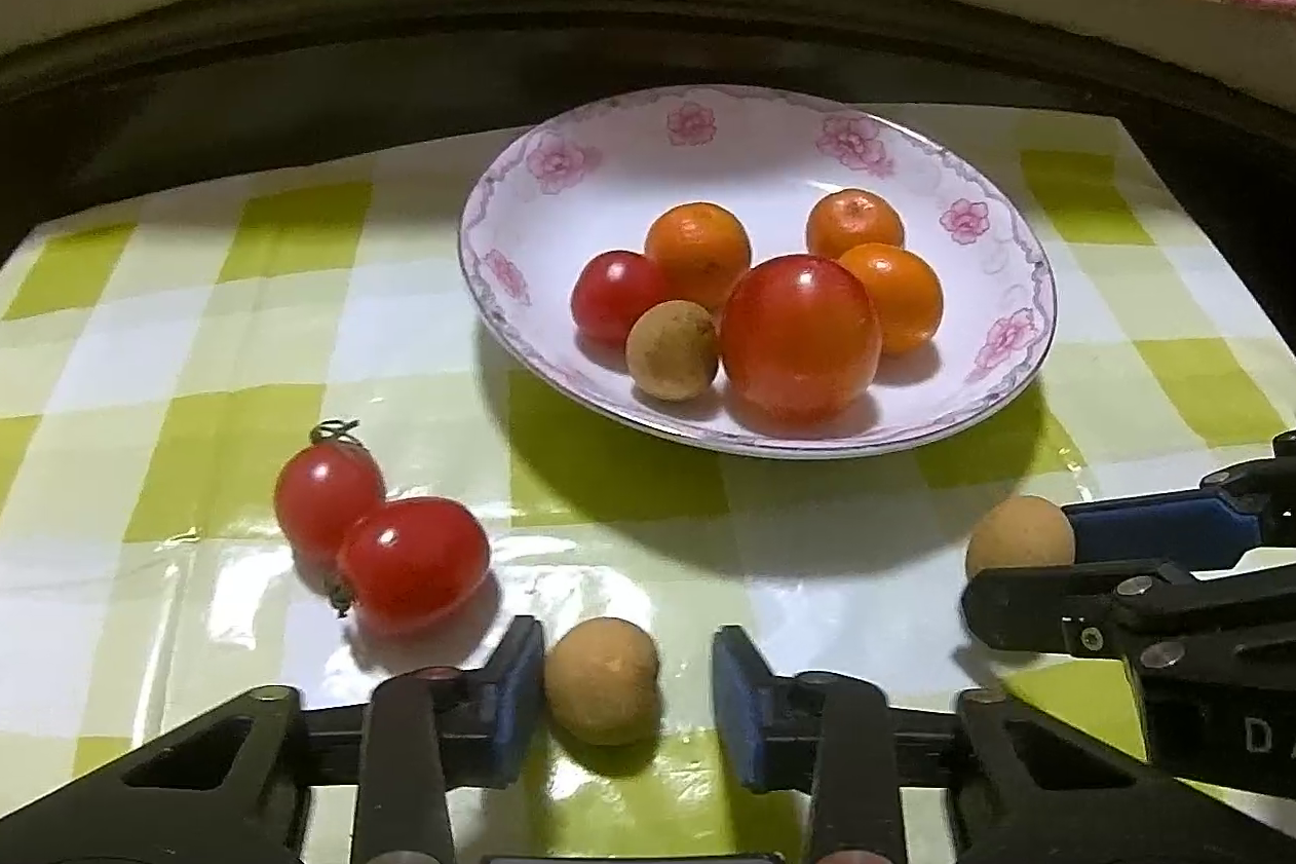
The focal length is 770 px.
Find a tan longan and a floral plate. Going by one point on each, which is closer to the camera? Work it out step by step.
Tan longan: at (600, 683), depth: about 14.6 cm
Floral plate: at (533, 161), depth: about 24.4 cm
Depths: 14.6 < 24.4
Closer to the camera: tan longan
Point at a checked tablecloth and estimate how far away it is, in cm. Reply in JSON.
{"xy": [120, 408], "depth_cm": 20.7}
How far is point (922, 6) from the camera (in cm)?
26.6
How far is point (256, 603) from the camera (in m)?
0.170
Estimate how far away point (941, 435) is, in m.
0.168
